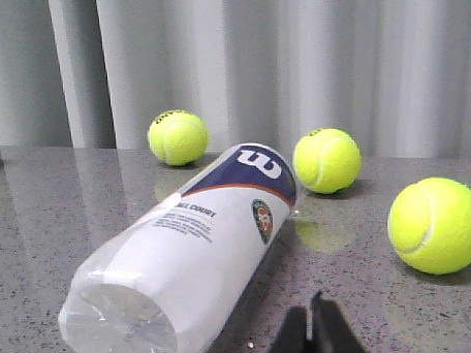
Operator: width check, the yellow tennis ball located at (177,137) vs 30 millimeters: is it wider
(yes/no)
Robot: yes
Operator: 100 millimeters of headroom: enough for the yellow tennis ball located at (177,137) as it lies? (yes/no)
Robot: yes
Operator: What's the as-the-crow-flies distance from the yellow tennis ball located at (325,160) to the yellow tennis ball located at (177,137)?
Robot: 194 millimeters
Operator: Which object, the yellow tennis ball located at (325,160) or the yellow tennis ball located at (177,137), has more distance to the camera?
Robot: the yellow tennis ball located at (177,137)
